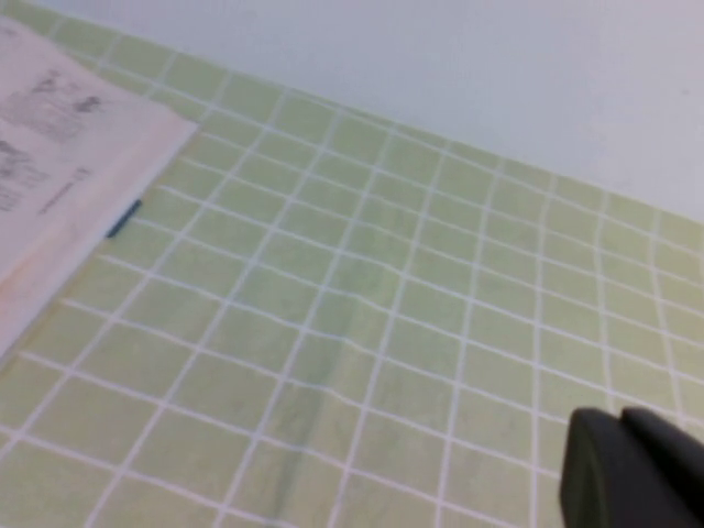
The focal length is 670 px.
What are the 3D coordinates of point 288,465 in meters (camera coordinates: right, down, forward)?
(-0.030, 0.092, 0.327)

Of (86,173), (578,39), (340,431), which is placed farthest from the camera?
(578,39)

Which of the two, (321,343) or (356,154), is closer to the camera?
(321,343)

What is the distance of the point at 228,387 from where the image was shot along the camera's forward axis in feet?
1.149

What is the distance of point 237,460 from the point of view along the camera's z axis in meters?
0.321

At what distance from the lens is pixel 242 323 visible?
38.5cm

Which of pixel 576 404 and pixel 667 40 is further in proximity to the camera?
pixel 667 40

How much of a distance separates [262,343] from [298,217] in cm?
12.4

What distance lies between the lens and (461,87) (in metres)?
0.565

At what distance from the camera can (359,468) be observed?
0.337 m

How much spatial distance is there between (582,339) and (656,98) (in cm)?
22.1

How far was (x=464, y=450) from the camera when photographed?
1.196 ft

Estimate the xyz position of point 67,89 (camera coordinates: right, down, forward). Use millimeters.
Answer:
(-201, -134, 478)

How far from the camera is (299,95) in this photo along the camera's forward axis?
1.931 feet

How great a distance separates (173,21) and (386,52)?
0.602ft

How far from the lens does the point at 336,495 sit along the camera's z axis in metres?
0.323

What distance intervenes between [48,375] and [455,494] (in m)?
0.210

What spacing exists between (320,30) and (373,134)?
9.5 centimetres

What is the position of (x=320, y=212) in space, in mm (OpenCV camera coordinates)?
(-22, -48, 482)

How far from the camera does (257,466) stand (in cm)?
32.2

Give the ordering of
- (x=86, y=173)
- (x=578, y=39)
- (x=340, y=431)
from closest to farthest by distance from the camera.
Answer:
(x=340, y=431) → (x=86, y=173) → (x=578, y=39)

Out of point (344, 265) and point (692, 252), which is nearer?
point (344, 265)

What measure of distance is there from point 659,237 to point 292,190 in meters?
0.327
